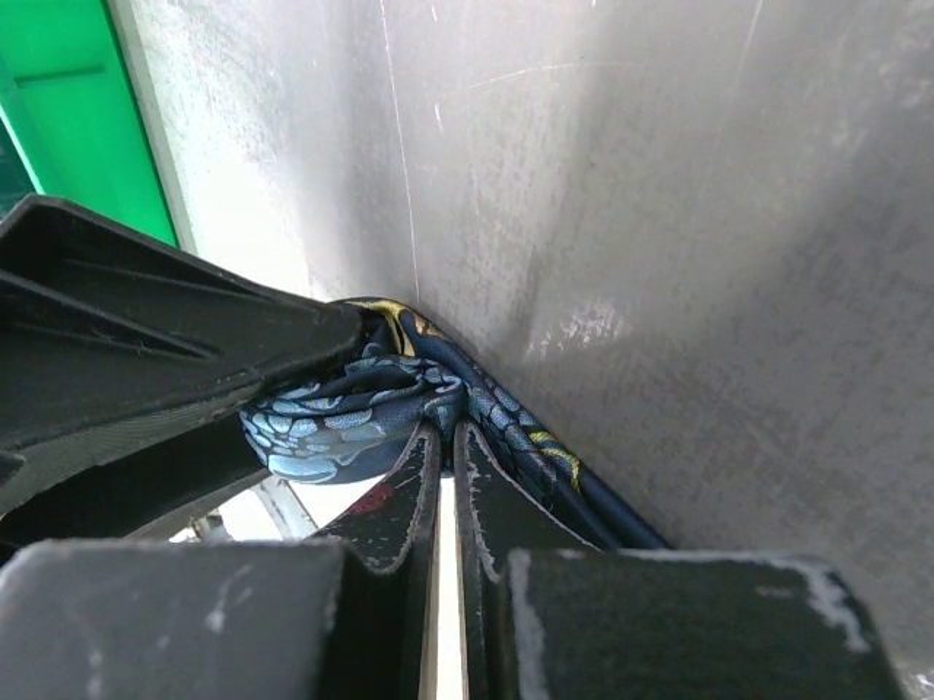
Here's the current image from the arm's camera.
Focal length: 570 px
- Fingertips to the fabric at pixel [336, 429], what's the distance? I need it in millimeters. Answer in JSON.
- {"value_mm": 33}
